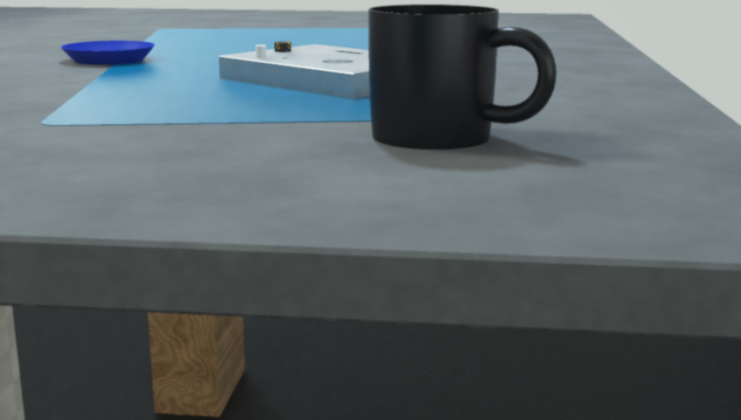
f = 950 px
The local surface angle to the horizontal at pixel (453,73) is 89 degrees.
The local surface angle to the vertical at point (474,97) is 3 degrees.
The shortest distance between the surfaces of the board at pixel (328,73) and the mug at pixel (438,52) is 9.8 cm.
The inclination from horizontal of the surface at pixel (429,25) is 90 degrees.
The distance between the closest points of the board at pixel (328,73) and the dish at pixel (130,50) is 11.4 cm.
